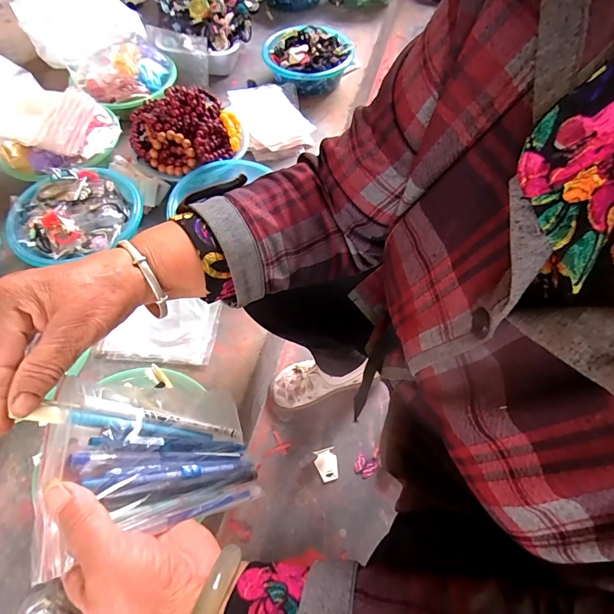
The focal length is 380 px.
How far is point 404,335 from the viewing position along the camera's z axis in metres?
0.278

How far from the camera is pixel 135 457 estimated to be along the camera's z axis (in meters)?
0.269

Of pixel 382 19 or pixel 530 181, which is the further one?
pixel 382 19

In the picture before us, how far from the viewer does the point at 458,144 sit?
22.5 centimetres

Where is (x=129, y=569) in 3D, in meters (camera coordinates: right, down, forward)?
(-0.096, 0.141, 0.206)

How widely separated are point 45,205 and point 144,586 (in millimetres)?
690

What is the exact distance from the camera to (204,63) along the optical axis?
0.956 m

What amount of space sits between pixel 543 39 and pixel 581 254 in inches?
3.73

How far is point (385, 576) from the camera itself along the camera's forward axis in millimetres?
241

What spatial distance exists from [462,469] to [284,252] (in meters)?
0.212

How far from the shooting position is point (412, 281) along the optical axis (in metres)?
0.278

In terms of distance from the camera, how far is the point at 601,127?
5.27 inches

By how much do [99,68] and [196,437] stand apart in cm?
94.3

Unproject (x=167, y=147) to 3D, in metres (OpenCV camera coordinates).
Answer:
(-0.268, -0.305, 0.736)

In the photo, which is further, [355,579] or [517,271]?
[355,579]

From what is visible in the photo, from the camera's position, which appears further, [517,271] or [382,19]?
[382,19]

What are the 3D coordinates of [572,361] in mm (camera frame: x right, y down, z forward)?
(112, 23, 162)

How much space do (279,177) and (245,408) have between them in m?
0.402

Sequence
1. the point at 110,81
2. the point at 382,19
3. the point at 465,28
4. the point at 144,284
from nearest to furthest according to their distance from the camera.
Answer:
the point at 465,28 < the point at 144,284 < the point at 110,81 < the point at 382,19

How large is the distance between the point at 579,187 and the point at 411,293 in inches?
5.24

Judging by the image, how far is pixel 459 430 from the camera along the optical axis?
0.235 meters

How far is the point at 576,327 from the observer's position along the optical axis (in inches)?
6.45

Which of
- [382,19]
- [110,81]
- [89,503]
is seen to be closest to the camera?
[89,503]
